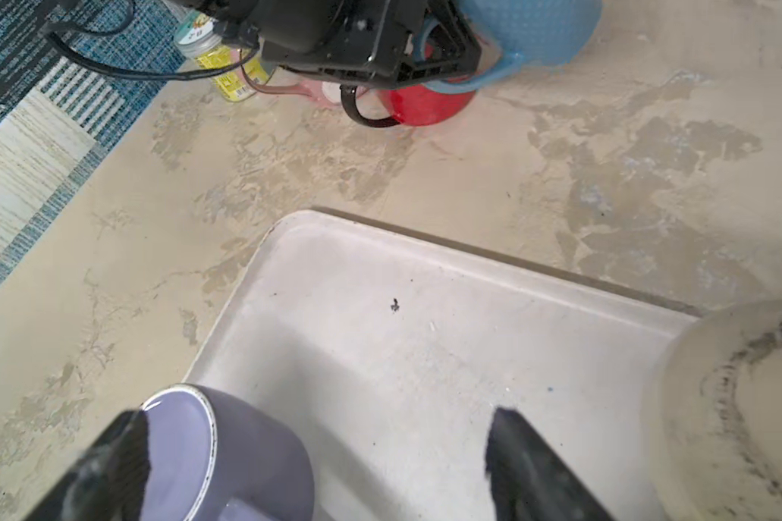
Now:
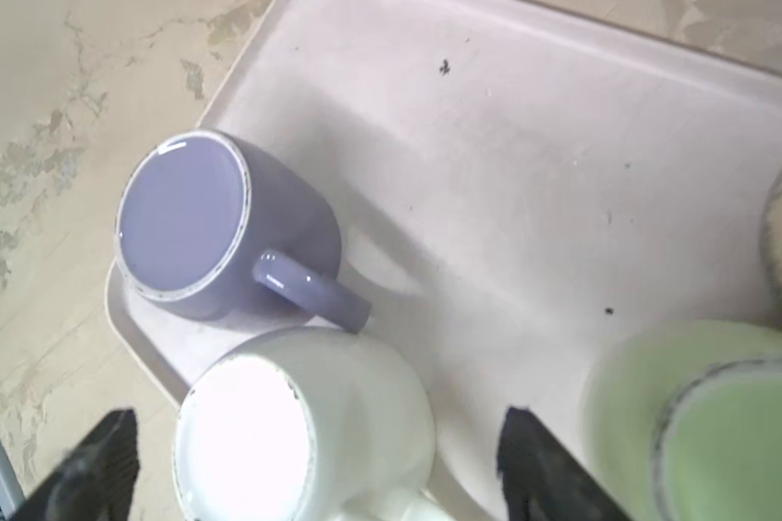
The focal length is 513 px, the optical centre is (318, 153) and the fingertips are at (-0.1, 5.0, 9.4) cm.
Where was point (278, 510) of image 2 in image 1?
out of view
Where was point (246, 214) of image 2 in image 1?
[212, 465]
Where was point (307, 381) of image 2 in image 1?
out of view
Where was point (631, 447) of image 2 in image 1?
out of view
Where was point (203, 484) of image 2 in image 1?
out of view
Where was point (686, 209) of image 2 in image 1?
[603, 429]
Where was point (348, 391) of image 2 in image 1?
out of view
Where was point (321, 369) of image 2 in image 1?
out of view
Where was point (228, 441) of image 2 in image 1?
out of view
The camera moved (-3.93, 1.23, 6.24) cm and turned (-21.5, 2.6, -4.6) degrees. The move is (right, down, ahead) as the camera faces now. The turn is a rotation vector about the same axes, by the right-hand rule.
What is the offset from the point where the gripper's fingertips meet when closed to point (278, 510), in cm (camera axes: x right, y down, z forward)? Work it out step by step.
Match in image 1: out of view, so can't triangulate
Depth ≈ 15.1 cm
Right of the camera ≈ -1.2 cm
Down from the camera ≈ 9.9 cm
From the fingertips = (right, down, depth) − fingertips = (-1.2, 9.9, 15.1) − (-0.1, 5.0, 9.4) = (-1.1, 4.9, 5.7) cm
Would the fingertips close on that exact spot? no
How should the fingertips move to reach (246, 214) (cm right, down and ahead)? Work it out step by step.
Match in image 1: (212, 465)
Lens distortion: small
With the camera's turn undone = (212, 465) rotated by (21.5, -2.6, 4.6) degrees = (188, 235)
Disparity in x = 188 − 246 = -58 px
Pixels from centre = 188 − 318 = -130 px
Depth = (focal length × move right − pixels from centre × move ahead) / disparity = (513 × (-3.93) − (-130) × 6.24) / (-58) = (-2016.09 − (-811.2)) / (-58) = -1204.89 / (-58) = 20.8 cm
Right of the camera ≈ -2.9 cm
Down from the camera ≈ 2.3 cm
From the fingertips = (right, down, depth) − fingertips = (-2.9, 2.3, 20.8) − (-0.1, 5.0, 9.4) = (-2.8, -2.7, 11.4) cm
Would the fingertips close on that exact spot? no
